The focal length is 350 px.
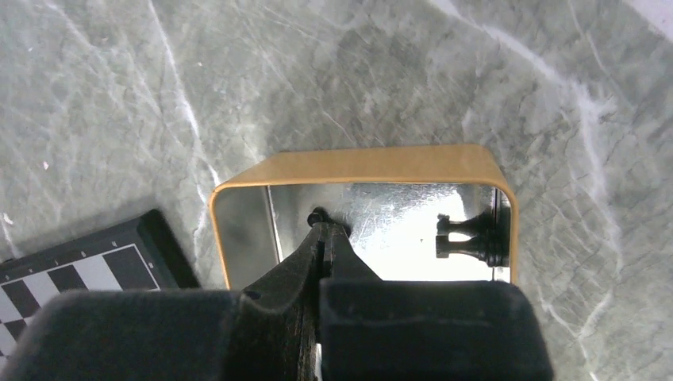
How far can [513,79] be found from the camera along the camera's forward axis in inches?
5.51

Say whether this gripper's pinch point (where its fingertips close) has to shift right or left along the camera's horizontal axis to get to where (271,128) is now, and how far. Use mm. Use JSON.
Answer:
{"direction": "left", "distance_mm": 31}

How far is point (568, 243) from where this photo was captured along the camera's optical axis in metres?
0.15

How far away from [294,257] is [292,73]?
0.320 feet

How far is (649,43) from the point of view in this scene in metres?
0.12

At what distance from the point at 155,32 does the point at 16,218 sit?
20.4 centimetres

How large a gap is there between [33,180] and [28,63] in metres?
0.08

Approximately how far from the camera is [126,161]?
0.21m

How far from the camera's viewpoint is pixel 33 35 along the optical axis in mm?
199

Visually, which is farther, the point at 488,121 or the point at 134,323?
the point at 488,121

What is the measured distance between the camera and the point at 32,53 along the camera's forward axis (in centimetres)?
20.4

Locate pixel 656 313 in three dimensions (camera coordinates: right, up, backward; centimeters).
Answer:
(14.2, -5.6, -15.5)

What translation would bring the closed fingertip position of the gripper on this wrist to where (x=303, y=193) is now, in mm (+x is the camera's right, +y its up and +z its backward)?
(-15, 16, -34)

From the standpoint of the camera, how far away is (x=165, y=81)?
0.608 ft

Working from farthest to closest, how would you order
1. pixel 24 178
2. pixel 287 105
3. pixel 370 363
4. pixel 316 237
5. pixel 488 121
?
pixel 24 178
pixel 287 105
pixel 488 121
pixel 316 237
pixel 370 363

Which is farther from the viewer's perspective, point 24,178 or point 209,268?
point 24,178

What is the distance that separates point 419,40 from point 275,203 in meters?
0.11

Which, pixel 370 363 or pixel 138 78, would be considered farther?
pixel 138 78

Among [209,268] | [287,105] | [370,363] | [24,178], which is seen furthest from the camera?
[24,178]

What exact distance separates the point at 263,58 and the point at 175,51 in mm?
51

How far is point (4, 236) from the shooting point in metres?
0.27

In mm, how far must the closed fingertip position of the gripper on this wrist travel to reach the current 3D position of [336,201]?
33

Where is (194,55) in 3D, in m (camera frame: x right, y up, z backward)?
(-0.076, 0.068, -0.176)

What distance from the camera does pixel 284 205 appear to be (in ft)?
0.62

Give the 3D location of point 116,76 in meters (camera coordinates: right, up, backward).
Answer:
(-0.128, 0.064, -0.193)

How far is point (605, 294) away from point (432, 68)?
0.430 feet

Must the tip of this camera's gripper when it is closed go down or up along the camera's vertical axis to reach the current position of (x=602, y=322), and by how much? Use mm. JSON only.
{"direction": "down", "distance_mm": 45}
